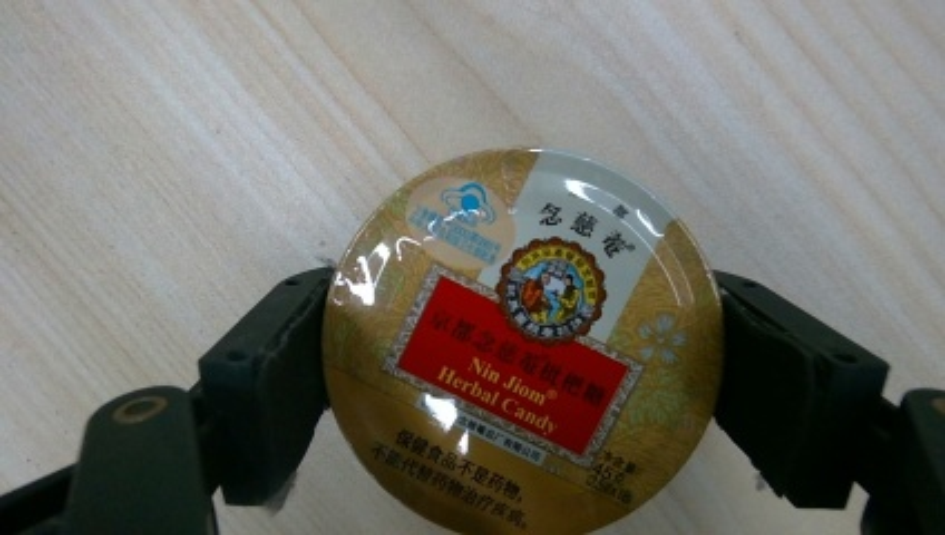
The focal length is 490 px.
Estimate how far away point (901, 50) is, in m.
0.10
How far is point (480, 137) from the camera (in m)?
0.10
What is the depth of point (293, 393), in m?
0.07
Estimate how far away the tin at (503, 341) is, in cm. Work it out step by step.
Physical span ~ 6.0 cm
Edge pixels: (324, 341), (721, 341)
Span in pixels = 721 - 324 = 397 px
Depth = focal length * physical span / span in pixels = 490 * 6.0 / 397 = 7.4 cm
